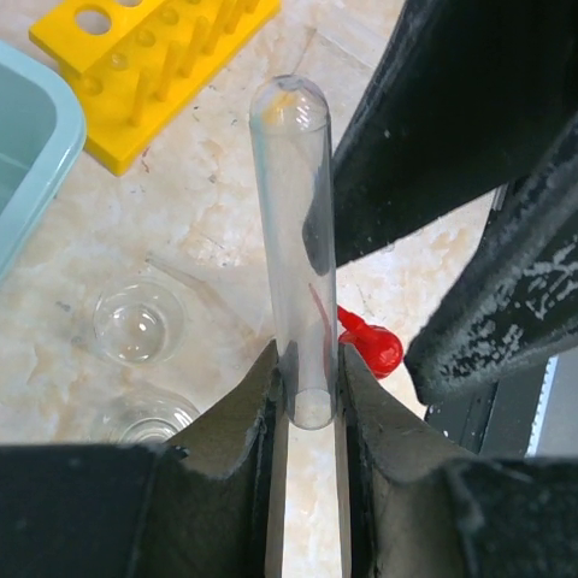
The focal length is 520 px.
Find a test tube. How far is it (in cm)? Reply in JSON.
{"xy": [290, 125], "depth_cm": 7.5}
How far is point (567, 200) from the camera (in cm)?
6.5
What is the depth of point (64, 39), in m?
0.32
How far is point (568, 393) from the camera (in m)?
0.54
